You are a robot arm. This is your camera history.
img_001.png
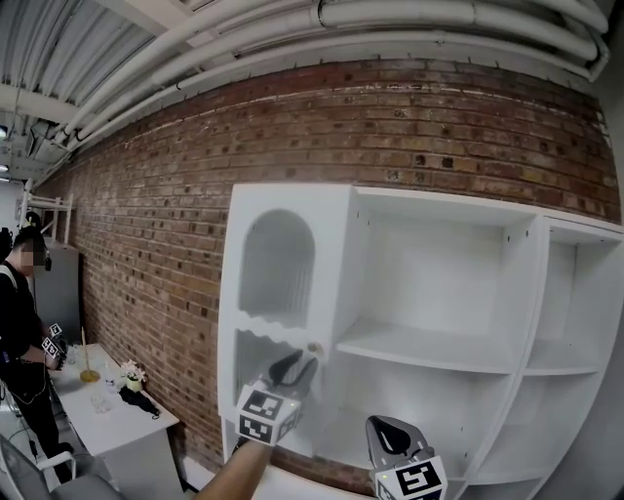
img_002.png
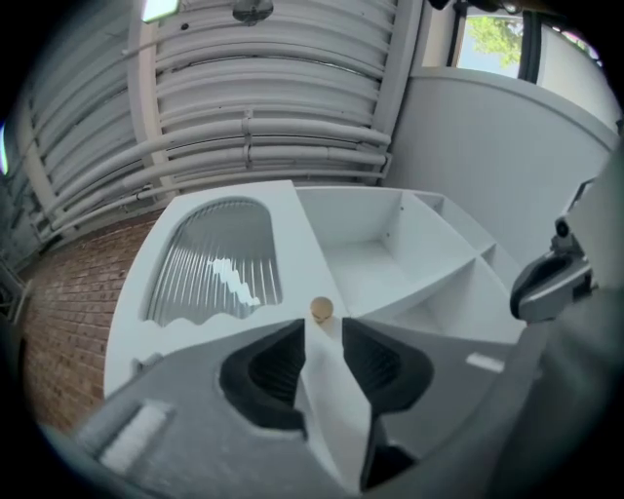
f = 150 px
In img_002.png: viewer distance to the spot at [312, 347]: 12.6 cm
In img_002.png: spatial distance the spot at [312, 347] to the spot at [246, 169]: 108.1 cm
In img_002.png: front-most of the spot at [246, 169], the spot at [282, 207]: The spot at [282, 207]
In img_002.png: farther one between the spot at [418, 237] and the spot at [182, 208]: The spot at [418, 237]
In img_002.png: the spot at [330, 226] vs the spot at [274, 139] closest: The spot at [330, 226]
